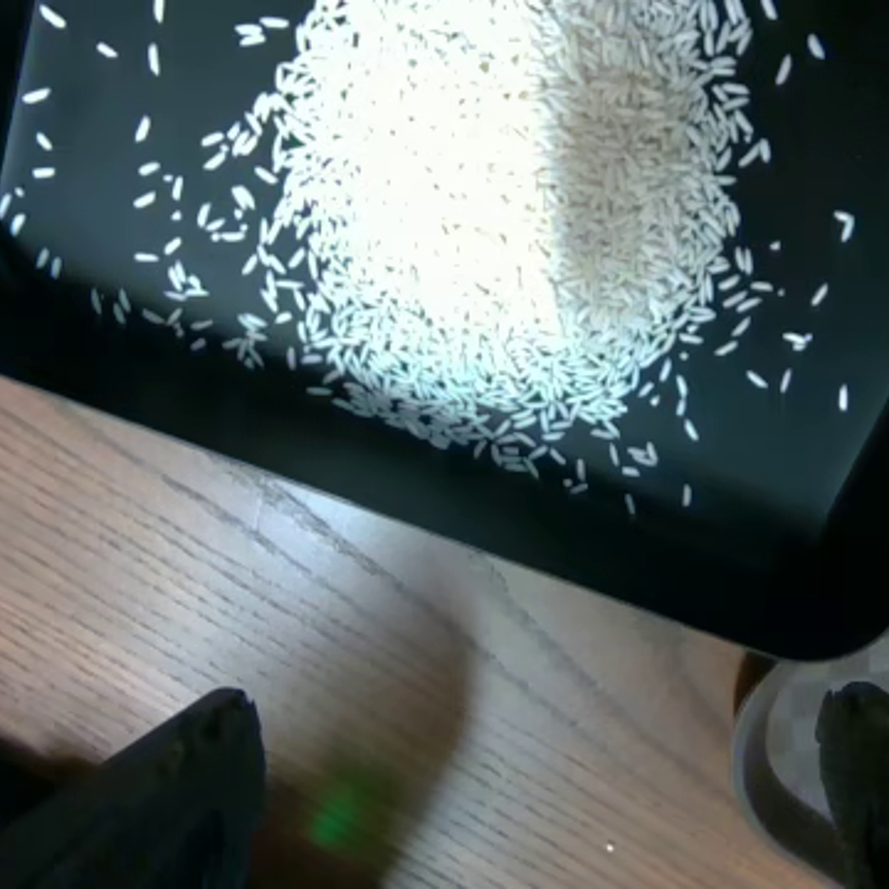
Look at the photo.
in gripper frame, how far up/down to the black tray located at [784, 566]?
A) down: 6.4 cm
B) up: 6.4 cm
A)
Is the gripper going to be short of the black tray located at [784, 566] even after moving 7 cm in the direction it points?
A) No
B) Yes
B)
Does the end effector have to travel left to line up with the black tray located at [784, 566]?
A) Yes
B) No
B)
